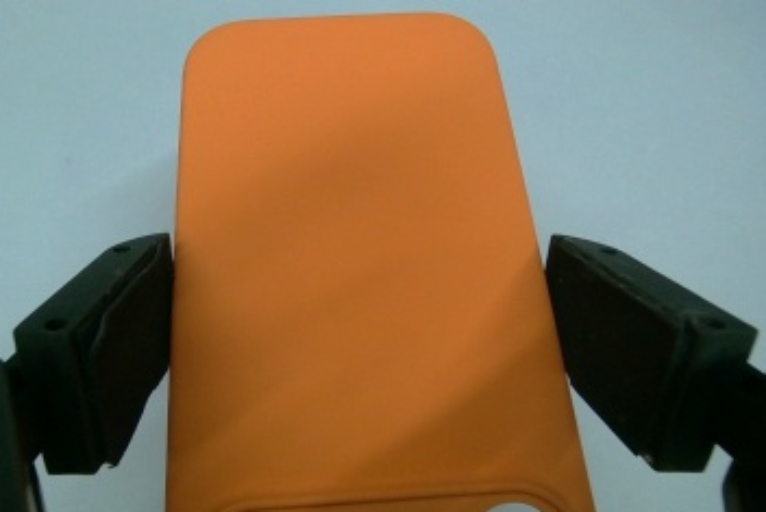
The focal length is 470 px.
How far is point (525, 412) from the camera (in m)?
0.083
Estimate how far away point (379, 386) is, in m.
0.082
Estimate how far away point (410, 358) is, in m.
0.083
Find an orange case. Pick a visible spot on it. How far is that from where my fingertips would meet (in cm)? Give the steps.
Where the fingertips would meet: at (368, 293), depth ≈ 11.4 cm
Orange case: at (371, 408), depth ≈ 8.1 cm
Ahead = object depth - fingertip depth = 8.1 - 11.4 = -3.3 cm
Right of the fingertips ≈ -0.2 cm
Down from the fingertips ≈ 1.8 cm
Total distance = sqrt(ahead^2 + right^2 + down^2) = sqrt((-3.3)^2 + (-0.2)^2 + 1.8^2) = 3.8 cm
